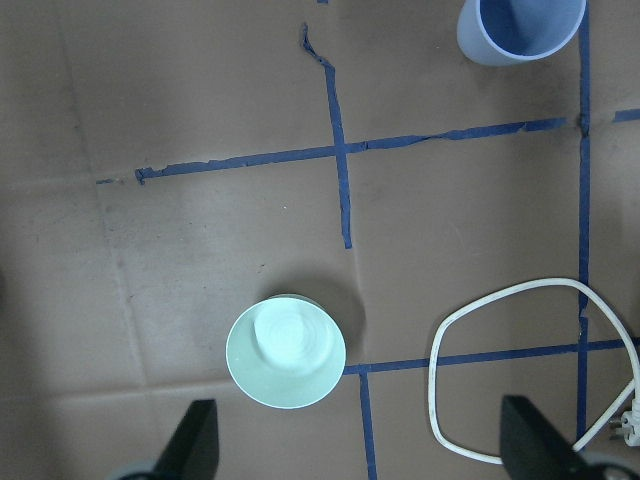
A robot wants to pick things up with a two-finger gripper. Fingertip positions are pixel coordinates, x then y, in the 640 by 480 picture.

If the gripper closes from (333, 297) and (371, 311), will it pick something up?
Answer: No

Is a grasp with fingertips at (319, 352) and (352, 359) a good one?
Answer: Yes

